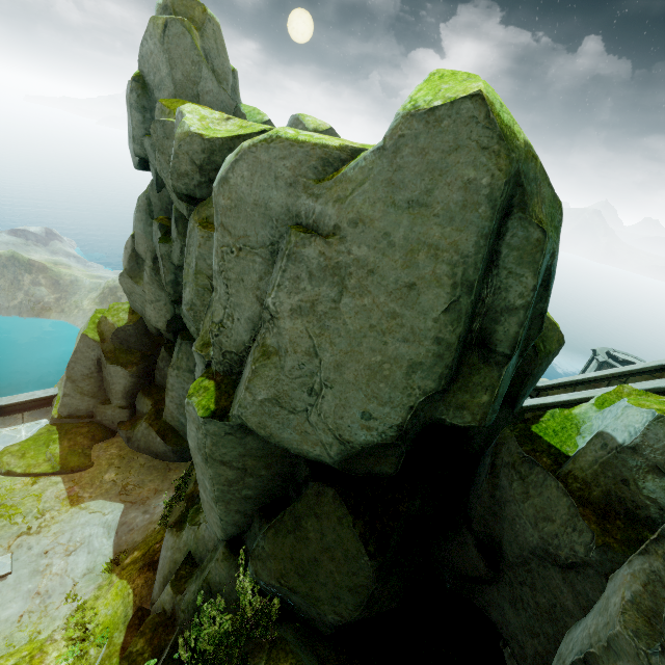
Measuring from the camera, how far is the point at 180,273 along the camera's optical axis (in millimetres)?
14266

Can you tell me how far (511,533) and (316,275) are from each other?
5.50 metres

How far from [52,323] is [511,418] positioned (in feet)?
185

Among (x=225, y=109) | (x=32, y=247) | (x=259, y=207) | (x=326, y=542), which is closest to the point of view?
(x=259, y=207)

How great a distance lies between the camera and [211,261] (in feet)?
27.2

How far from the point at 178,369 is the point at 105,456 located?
239 inches

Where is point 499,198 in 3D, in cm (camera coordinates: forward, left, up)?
(359, -180, 144)

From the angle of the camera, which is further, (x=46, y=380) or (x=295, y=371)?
(x=46, y=380)

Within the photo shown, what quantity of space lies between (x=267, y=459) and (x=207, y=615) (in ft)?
14.4

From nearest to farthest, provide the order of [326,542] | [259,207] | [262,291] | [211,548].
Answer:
1. [259,207]
2. [262,291]
3. [326,542]
4. [211,548]

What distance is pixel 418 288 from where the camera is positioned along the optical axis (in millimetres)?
4020

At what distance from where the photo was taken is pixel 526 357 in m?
7.67

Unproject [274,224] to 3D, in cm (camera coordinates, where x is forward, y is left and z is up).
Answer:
(478, 83, 155)

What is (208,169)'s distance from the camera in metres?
8.12

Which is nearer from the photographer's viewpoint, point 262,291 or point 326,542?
point 262,291

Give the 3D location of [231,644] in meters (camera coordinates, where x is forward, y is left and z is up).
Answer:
(5.67, 1.73, -5.33)

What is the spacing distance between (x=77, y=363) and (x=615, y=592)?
22112 mm

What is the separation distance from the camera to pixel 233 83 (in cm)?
1480

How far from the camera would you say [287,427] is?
5176 millimetres

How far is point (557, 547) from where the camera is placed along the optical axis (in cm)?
482

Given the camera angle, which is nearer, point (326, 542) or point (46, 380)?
point (326, 542)

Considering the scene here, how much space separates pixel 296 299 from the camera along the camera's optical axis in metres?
4.52

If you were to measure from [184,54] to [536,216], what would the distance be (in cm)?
1401
